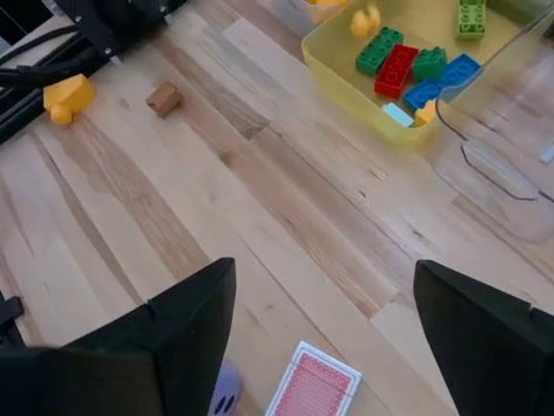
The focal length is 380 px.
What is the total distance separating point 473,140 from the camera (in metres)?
0.42

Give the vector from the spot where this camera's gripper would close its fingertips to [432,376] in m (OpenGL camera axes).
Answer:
(0.132, -0.140, -0.239)

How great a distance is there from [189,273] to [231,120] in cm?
21.0

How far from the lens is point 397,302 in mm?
379

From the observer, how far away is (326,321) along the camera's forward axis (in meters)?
0.39

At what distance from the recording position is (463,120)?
0.44 metres

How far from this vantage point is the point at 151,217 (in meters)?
0.48

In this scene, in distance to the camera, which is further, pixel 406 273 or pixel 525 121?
pixel 525 121

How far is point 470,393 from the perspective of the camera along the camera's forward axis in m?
0.08

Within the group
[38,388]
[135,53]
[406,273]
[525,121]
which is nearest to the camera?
[38,388]

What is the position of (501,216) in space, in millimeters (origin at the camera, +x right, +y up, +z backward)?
(238, -9, -387)

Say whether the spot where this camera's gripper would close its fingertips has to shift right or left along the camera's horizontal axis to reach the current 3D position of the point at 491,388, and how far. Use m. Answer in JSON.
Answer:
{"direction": "right", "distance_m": 0.026}

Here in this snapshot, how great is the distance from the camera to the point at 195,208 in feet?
1.55

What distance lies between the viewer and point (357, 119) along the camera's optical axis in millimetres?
464

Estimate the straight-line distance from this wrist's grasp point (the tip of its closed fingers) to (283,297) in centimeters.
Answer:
30.8

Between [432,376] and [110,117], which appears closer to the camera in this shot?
[432,376]

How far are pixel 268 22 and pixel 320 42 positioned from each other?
14.4 cm

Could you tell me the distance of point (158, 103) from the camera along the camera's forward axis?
0.52 m

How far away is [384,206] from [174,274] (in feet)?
0.84

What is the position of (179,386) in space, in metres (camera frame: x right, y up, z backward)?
(-0.018, -0.032, -0.068)

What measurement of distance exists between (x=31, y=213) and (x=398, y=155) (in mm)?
495

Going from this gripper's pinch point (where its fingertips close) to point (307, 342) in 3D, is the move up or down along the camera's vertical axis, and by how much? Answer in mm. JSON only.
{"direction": "down", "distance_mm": 119}

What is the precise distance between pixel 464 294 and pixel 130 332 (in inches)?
2.65

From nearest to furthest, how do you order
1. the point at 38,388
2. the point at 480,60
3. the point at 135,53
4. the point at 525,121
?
the point at 38,388, the point at 525,121, the point at 480,60, the point at 135,53

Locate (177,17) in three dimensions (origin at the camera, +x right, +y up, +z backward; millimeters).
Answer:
(-162, 309, -615)

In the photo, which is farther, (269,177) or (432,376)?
(269,177)

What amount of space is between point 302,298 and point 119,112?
387mm
